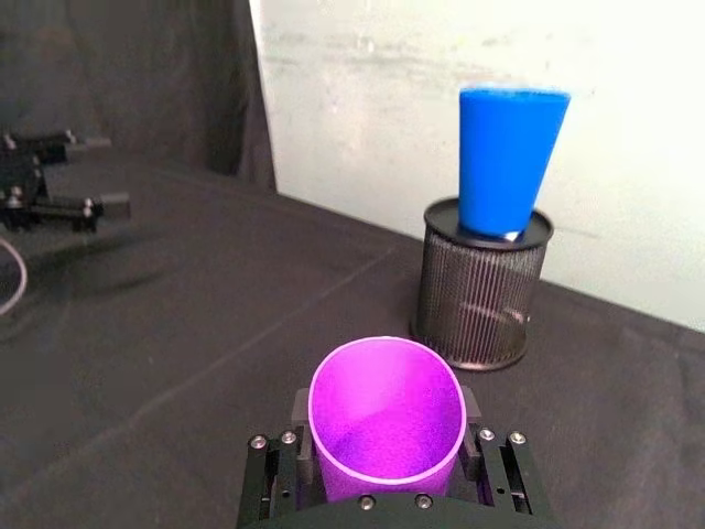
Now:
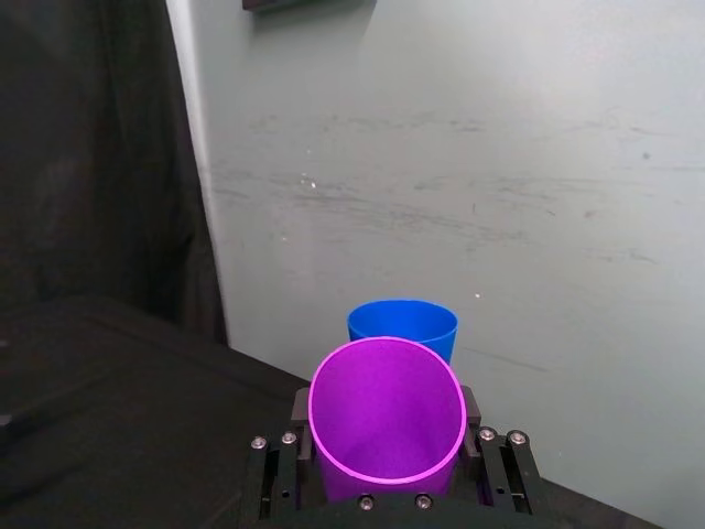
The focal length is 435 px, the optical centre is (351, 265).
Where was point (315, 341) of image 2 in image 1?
[362, 214]
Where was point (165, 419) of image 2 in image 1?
[242, 242]
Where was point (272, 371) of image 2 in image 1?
[336, 215]
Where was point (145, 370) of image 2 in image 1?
[216, 209]
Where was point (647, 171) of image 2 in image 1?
out of view
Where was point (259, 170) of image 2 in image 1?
[313, 32]
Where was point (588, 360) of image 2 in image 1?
[645, 226]
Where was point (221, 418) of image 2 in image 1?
[294, 244]
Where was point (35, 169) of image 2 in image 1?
[91, 15]
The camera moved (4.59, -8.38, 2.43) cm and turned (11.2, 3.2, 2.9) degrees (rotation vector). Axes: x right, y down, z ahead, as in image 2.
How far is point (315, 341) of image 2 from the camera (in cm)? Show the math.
In image 1: (362, 214)
Lens distortion: small
With the camera's turn undone = (362, 214) rotated by (-11.2, -3.2, -2.9) degrees = (337, 299)
Disparity in y = 299 − 341 = -42 px
Pixels from centre = 299 − 265 = 34 px
Depth = (focal length × move down − pixels from centre × move ahead) ÷ disparity = (435 × (-8.38) − 34 × 2.43) ÷ (-42) = (-3645.3 − 82.62) ÷ (-42) = -3727.92 ÷ (-42) = 88.8 cm
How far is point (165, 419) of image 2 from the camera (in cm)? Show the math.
In image 1: (242, 242)
Lens distortion: small
With the camera's turn undone = (242, 242) rotated by (-11.2, -3.2, -2.9) degrees = (216, 334)
Disparity in y = 334 − 419 = -85 px
Pixels from centre = 334 − 265 = 69 px
Depth = (focal length × move down − pixels from centre × move ahead) ÷ disparity = (435 × (-8.38) − 69 × 2.43) ÷ (-85) = (-3645.3 − 167.67) ÷ (-85) = -3812.97 ÷ (-85) = 44.9 cm
